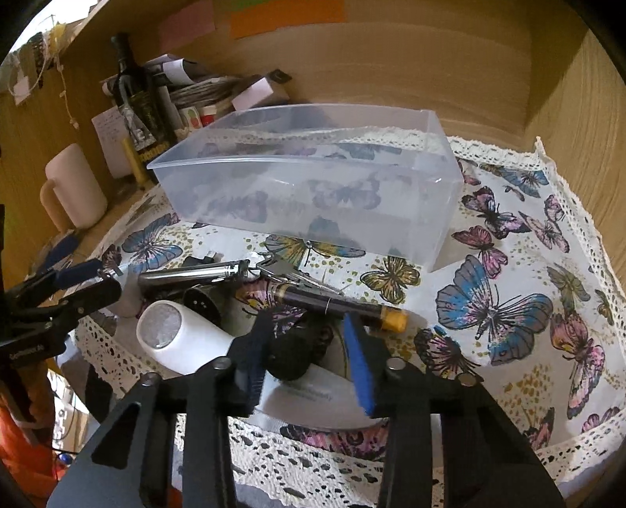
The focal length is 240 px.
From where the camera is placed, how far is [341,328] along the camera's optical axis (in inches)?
5.50

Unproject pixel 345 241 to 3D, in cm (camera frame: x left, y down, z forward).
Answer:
(-2.4, -0.9, 18.1)

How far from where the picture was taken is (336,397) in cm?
9.0

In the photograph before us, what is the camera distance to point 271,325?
104 millimetres

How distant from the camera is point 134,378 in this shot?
0.119 meters

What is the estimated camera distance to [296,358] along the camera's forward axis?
3.76 inches

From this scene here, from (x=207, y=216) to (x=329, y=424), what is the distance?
0.202 meters

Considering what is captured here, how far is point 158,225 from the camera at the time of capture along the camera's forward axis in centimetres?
23.7

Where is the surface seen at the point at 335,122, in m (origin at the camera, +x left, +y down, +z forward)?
(-0.029, -0.164, 0.271)

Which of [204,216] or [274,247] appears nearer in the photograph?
[274,247]

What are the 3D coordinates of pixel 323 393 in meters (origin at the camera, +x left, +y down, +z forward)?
(-0.005, 0.059, 0.091)

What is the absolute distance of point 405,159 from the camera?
276 millimetres

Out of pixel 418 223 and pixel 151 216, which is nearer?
pixel 418 223

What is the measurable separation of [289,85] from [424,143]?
0.267m

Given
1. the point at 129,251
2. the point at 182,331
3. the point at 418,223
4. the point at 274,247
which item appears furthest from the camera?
the point at 129,251

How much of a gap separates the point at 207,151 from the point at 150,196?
13.2cm

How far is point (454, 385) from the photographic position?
62mm

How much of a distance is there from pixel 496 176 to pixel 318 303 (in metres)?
0.291

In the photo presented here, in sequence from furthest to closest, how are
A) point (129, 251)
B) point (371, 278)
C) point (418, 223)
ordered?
point (129, 251), point (371, 278), point (418, 223)

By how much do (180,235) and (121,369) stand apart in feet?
0.466

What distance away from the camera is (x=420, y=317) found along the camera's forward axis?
140 millimetres

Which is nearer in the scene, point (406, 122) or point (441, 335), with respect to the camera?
point (441, 335)

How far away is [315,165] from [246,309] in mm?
103
